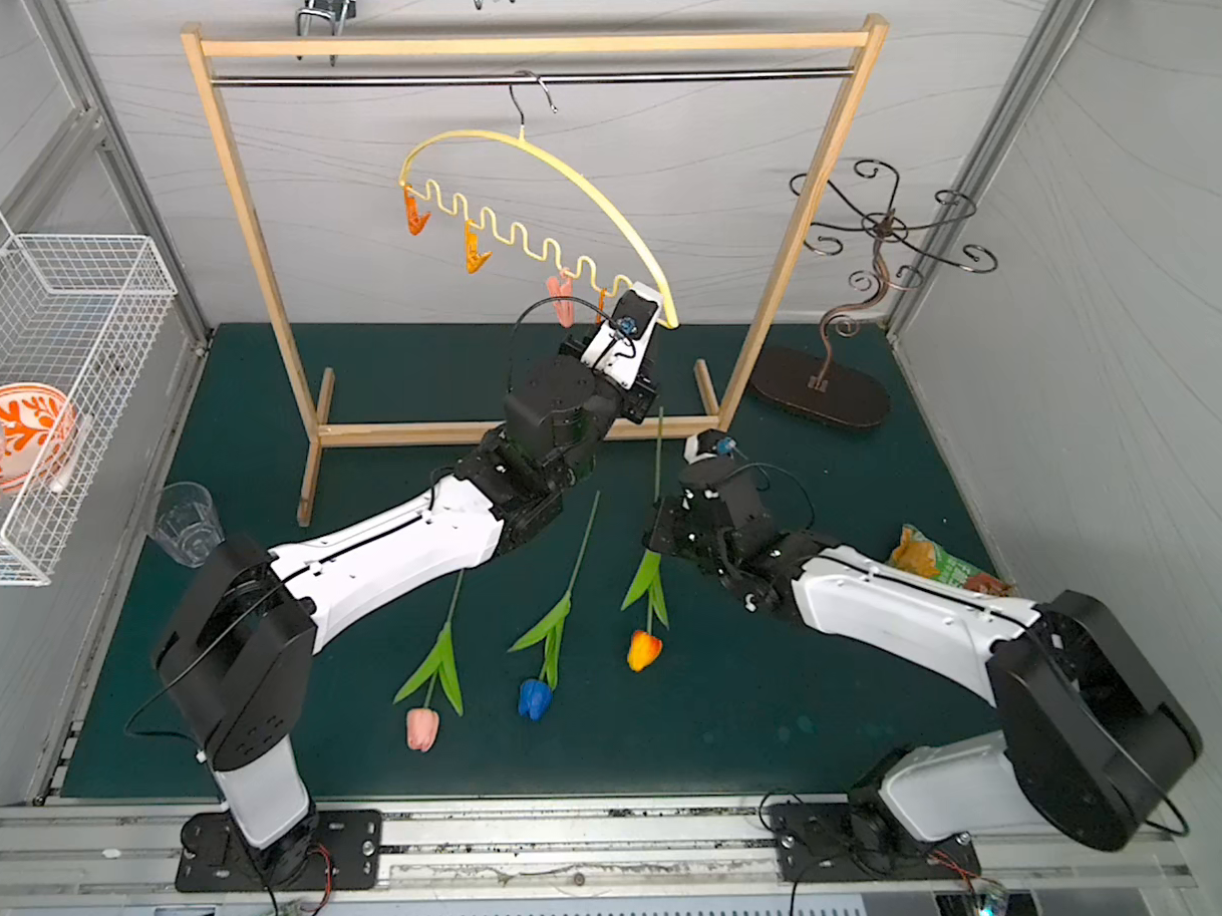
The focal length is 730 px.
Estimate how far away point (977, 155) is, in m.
1.02
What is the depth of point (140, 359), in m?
0.76
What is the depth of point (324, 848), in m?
0.75
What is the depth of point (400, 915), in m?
0.72
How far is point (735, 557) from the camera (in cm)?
69.0
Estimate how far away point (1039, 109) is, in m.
0.95
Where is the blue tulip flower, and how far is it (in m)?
(536, 694), 0.826 m
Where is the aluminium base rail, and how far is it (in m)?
(30, 847), 0.750 m
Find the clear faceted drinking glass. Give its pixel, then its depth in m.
(189, 529), 0.984 m
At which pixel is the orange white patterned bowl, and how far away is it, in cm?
(37, 422), 69.0 cm
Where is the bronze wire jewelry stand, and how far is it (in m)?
(903, 245), 0.899 m
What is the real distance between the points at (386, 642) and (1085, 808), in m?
0.44
